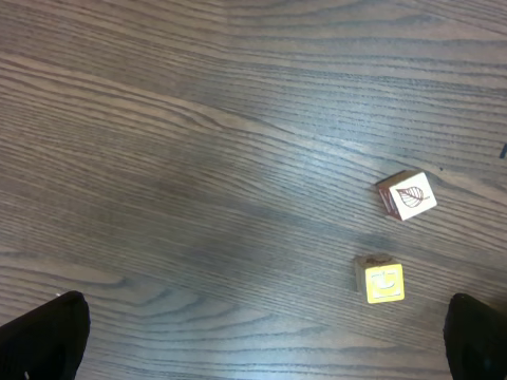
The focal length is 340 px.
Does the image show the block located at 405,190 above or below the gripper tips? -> Above.
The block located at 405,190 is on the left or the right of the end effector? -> Right.
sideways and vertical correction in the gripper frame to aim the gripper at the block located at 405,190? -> Right 11.2 centimeters / down 4.6 centimeters.
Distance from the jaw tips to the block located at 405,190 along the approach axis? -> Approximately 17.1 centimeters.
